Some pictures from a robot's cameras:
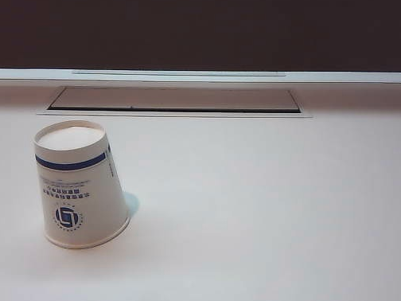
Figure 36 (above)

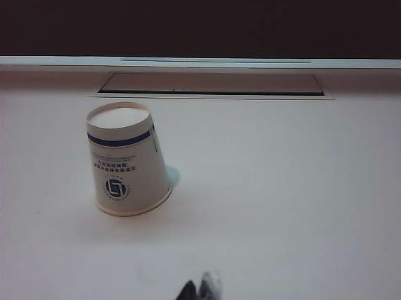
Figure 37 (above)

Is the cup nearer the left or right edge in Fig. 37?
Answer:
Left.
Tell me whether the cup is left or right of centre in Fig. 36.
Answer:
Left.
